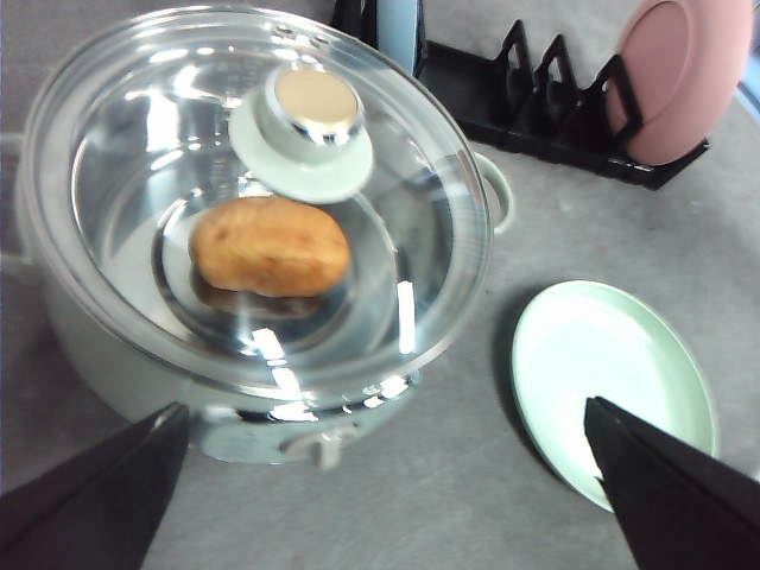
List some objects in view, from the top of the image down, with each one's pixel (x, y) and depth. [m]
1. pink plate: [684, 59]; 0.505 m
2. black dish rack: [507, 103]; 0.580 m
3. glass pot lid: [128, 145]; 0.317 m
4. brown bread roll: [265, 246]; 0.311 m
5. light green plate: [574, 342]; 0.489 m

